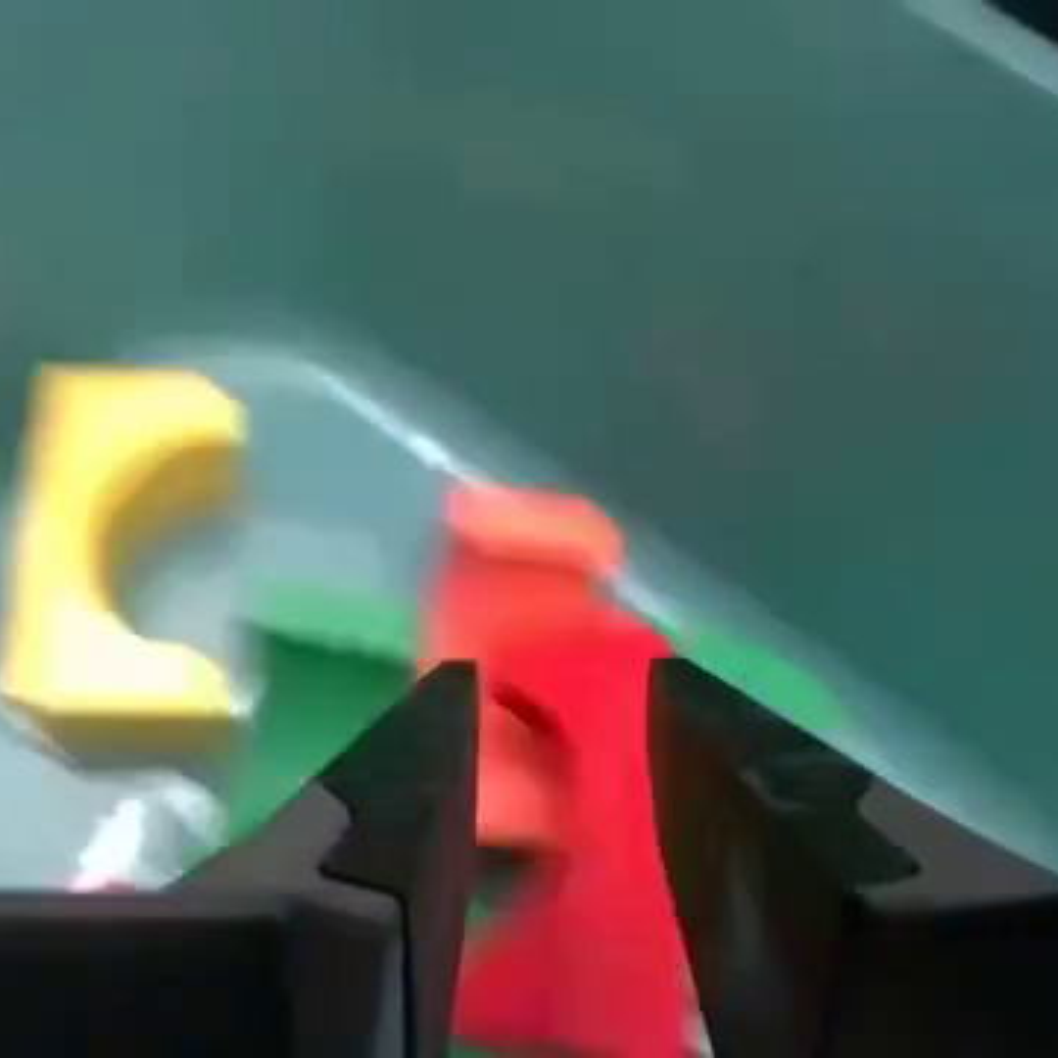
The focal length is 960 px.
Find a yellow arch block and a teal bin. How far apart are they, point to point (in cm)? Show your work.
Yellow arch block: pixel (133, 427), depth ≈ 17.2 cm
Teal bin: pixel (762, 265), depth ≈ 14.9 cm
Difference in the image plane ≈ 10.9 cm
Depth difference = 17.2 - 14.9 = 2.3 cm
Total distance = sqrt(difference in the image plane^2 + depth difference^2) = sqrt(10.9^2 + 2.3^2) = 11.1 cm
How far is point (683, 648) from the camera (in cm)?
19.4
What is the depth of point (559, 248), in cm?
16.9
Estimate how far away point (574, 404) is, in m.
0.191
